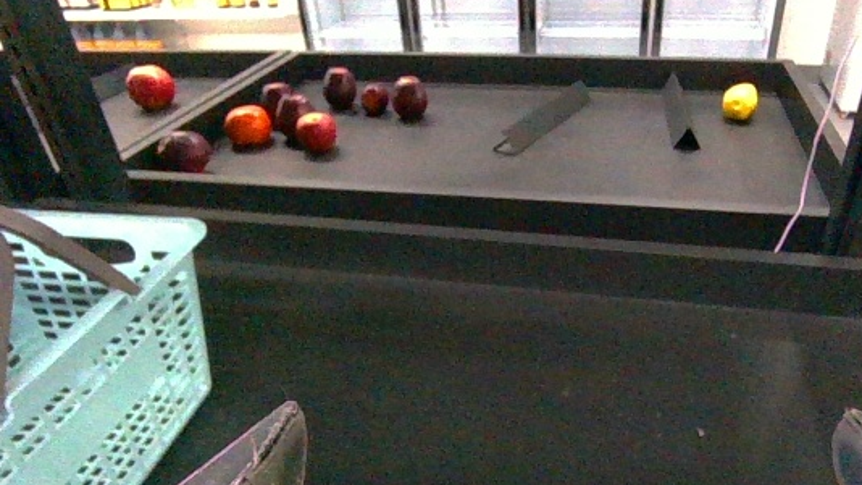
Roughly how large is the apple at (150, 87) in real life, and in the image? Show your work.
Actual size ~ 10.1 cm
Edge pixels: (150, 65), (150, 110)
Size in the image = 110 - 65 = 45 px
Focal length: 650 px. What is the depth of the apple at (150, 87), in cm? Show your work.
Depth = focal length * actual size / size in the image = 650 * 10.1 / 45 = 145.9 cm
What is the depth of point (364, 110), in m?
1.414
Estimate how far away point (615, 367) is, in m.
0.701
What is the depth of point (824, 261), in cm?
75.1
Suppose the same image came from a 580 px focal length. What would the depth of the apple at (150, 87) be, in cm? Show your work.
Depth = focal length * actual size / size in the image = 580 * 10.1 / 45 = 130.2 cm
